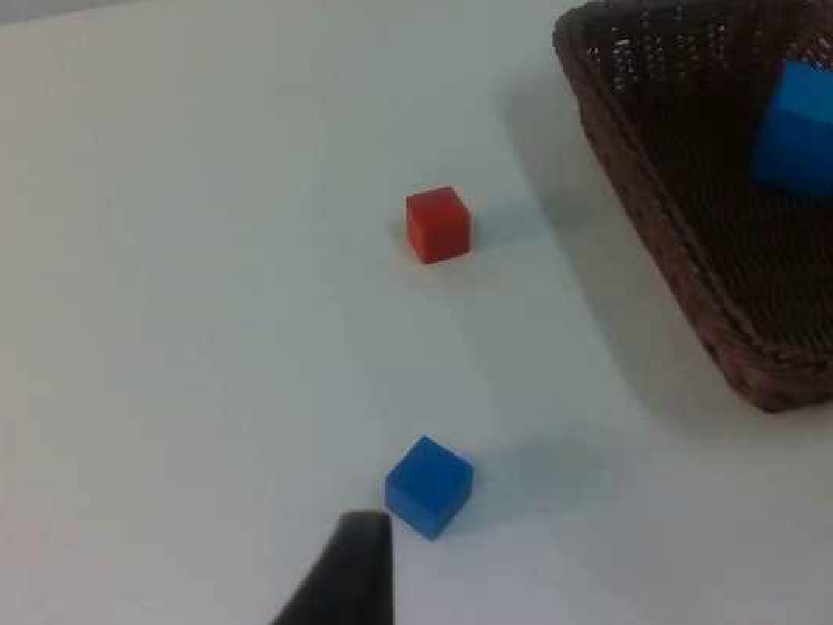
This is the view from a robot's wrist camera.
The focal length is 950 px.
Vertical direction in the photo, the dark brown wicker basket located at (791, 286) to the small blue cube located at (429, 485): down.
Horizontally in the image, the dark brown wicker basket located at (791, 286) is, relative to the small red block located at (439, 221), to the right.
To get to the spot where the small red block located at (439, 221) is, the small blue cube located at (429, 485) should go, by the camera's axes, 0.6 cm to the right, 12.7 cm up and 10.7 cm forward.
